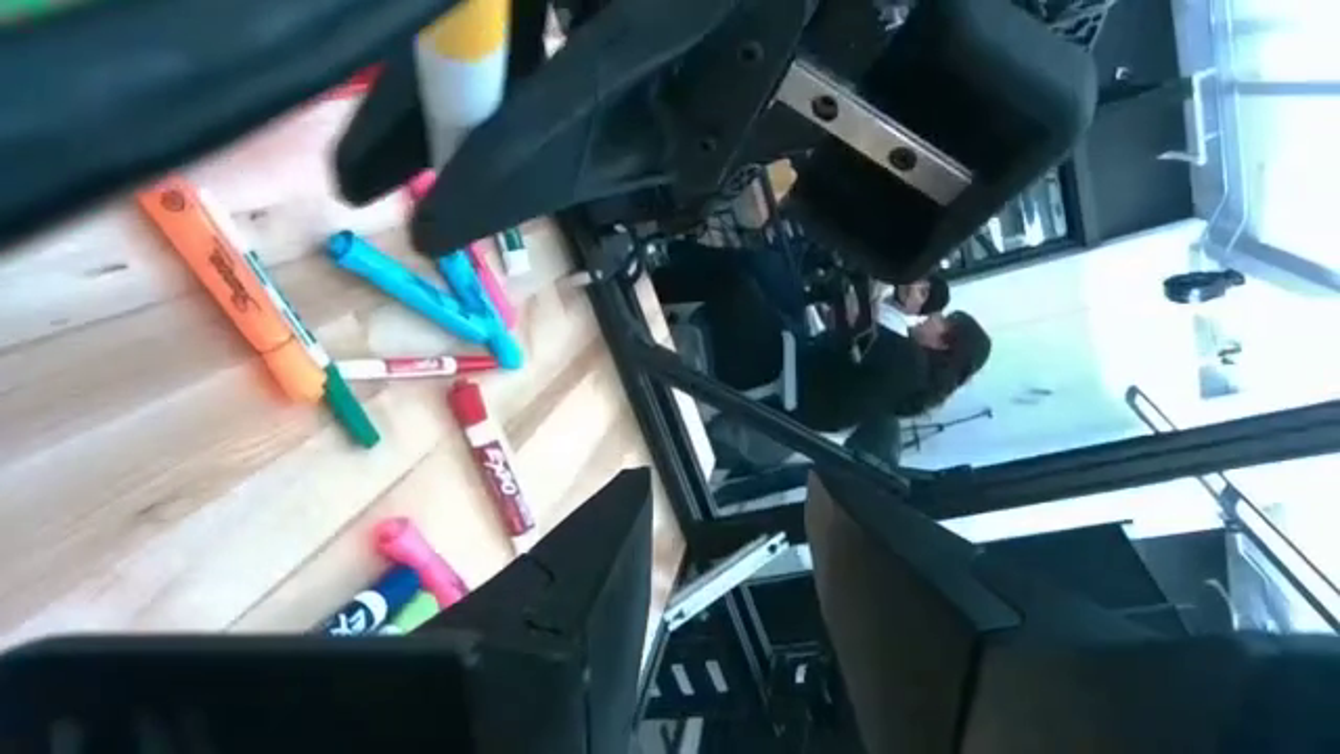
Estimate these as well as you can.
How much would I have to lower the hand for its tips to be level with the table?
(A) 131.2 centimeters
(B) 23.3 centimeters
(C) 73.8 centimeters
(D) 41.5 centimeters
B
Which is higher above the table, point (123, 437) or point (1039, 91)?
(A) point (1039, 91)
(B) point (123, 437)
A
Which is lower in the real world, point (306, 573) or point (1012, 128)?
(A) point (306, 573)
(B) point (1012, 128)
A
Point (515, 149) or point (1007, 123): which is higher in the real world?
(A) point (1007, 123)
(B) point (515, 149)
A
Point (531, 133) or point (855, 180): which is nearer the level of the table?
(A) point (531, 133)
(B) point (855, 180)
A
